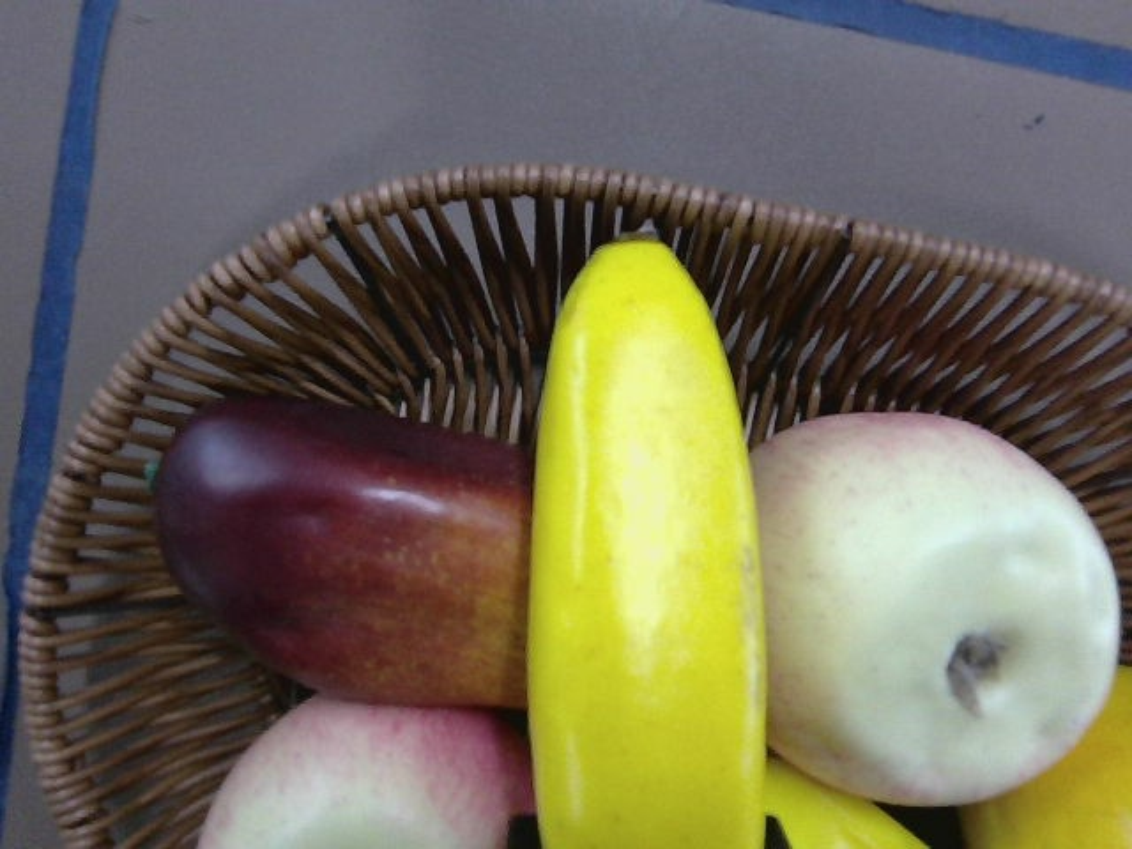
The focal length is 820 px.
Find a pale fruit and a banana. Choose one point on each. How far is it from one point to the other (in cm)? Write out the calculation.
Pale fruit: pixel (941, 582), depth ≈ 14.4 cm
Banana: pixel (646, 671), depth ≈ 12.8 cm
Difference across the image ≈ 5.5 cm
Depth difference = 14.4 − 12.8 = 1.6 cm
Distance = √(difference across the image² + depth difference²) = √(5.5² + 1.6²) = 5.7 cm
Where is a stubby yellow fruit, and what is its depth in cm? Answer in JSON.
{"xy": [1074, 805], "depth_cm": 15.2}
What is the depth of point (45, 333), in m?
0.22
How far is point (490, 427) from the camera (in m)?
0.21
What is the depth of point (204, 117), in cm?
21.2
